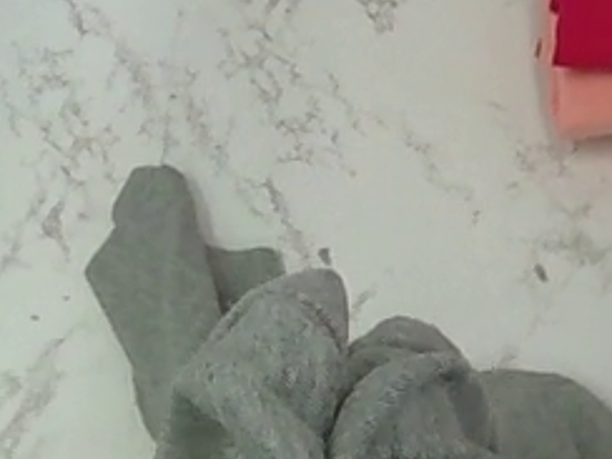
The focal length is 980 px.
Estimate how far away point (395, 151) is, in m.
0.62
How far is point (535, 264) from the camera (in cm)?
56.7
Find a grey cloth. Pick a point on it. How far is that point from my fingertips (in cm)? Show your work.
Where the fingertips would meet: pixel (333, 458), depth ≈ 14.9 cm
Grey cloth: pixel (297, 395), depth ≈ 13.2 cm
Ahead = object depth − fingertip depth = 13.2 − 14.9 = -1.7 cm
Right of the fingertips ≈ -0.5 cm
Down from the fingertips ≈ -1.1 cm
Distance = √(ahead² + right² + down²) = √((-1.7)² + (-0.5)² + (-1.1)²) = 2.1 cm
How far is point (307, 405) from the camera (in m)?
0.13
